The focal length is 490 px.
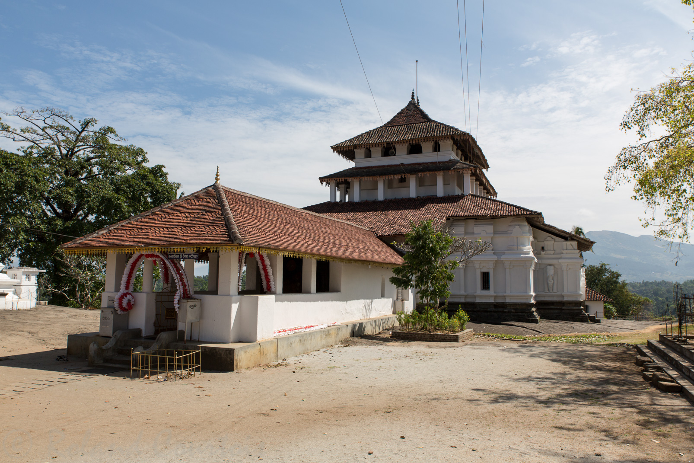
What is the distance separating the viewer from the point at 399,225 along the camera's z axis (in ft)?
82.3

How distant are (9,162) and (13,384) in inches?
793

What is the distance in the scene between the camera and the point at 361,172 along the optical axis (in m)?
31.7

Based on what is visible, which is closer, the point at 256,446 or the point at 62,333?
the point at 256,446

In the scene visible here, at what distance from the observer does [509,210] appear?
2545 cm

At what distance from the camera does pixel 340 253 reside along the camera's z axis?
47.3ft

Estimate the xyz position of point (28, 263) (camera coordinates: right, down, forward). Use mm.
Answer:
(-17014, 1730, 26203)

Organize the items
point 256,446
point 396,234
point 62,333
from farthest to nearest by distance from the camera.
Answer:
1. point 396,234
2. point 62,333
3. point 256,446

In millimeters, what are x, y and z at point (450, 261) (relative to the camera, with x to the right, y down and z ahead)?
(3614, 1041, 17141)

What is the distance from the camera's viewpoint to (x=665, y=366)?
10.1 metres

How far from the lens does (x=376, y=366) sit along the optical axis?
10.8m

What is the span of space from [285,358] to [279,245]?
2.64 meters

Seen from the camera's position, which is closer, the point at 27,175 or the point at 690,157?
the point at 690,157

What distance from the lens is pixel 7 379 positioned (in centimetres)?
919

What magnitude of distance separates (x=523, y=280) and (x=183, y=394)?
21.4m

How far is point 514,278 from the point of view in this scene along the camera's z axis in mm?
26016

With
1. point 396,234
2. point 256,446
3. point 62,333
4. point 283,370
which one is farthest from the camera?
point 396,234

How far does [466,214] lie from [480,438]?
21.0 m

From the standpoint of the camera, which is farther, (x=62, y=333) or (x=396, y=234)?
(x=396, y=234)

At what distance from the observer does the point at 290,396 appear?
7.93 metres

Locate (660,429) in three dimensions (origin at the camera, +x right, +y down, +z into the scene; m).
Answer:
(3.98, 2.51, 6.25)

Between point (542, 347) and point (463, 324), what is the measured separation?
9.44ft

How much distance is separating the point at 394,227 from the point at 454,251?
3999mm
